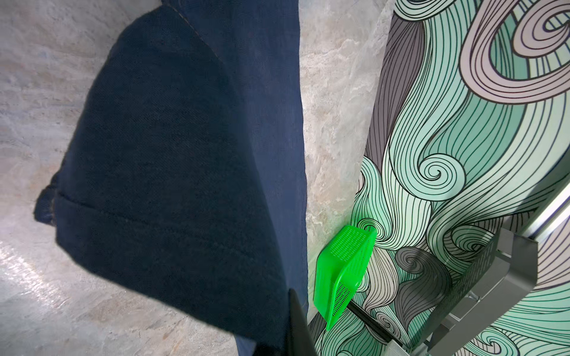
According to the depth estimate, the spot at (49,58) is 132 mm from the camera.
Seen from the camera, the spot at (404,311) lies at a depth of 804 mm.
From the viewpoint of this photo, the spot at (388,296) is 836 mm away.
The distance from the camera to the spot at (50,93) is 137 mm.
